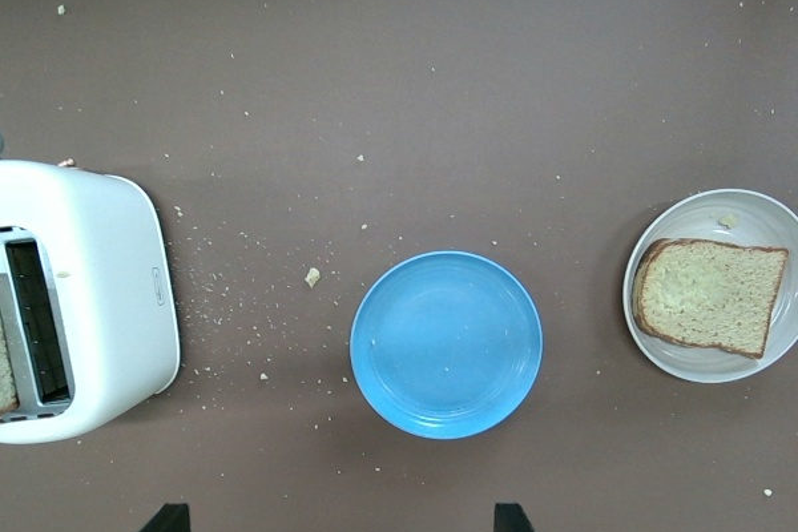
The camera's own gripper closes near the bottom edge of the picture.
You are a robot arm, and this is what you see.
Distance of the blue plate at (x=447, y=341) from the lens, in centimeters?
54.7
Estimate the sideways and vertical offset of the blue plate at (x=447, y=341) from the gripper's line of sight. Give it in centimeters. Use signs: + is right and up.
[8.4, 0.6]
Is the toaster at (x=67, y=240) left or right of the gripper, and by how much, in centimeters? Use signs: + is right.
-22.3
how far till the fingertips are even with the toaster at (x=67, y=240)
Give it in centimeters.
22.9
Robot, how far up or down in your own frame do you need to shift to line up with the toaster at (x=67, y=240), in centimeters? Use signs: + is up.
10.2
